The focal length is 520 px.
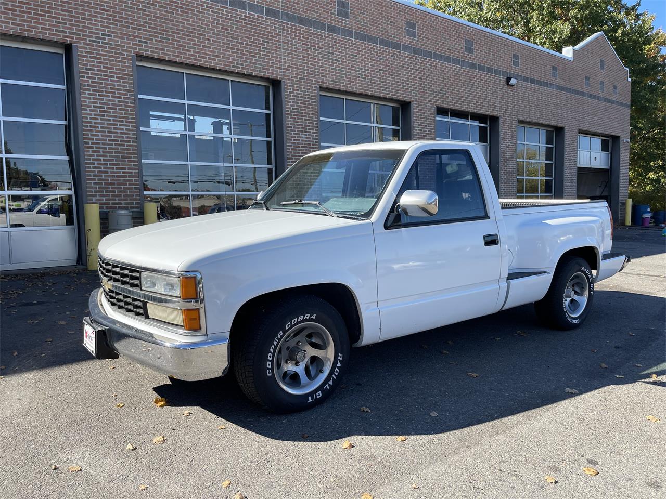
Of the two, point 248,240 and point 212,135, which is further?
point 212,135

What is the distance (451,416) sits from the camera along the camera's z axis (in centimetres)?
366

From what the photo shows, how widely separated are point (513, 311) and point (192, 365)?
16.0ft

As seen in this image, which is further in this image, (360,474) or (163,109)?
(163,109)

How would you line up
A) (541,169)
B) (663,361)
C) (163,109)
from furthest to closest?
(541,169) > (163,109) > (663,361)

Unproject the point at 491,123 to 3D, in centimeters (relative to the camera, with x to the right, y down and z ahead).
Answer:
(581, -460, 1912)

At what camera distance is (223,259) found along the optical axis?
323 cm

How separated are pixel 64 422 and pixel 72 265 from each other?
750 cm

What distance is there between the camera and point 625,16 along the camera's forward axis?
28.2m

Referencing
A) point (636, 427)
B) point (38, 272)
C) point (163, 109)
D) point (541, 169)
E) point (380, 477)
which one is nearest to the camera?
point (380, 477)

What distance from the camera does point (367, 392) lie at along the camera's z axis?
13.4 feet

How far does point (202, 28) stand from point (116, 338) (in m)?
9.70

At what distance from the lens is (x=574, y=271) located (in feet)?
18.9

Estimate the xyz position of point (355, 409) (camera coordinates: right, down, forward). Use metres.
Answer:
(0.16, 1.15, 3.78)

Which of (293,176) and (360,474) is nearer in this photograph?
(360,474)

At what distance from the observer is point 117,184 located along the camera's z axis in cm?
1055

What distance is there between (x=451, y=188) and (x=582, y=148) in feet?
72.6

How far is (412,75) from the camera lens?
51.8 feet

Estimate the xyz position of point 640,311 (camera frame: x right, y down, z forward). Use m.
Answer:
(4.03, 0.81, 6.85)

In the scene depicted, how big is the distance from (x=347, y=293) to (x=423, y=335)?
2.09 metres

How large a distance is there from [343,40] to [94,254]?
27.6 ft

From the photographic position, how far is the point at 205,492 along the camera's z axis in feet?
9.06

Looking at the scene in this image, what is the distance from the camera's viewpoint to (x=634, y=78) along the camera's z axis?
27.7 meters
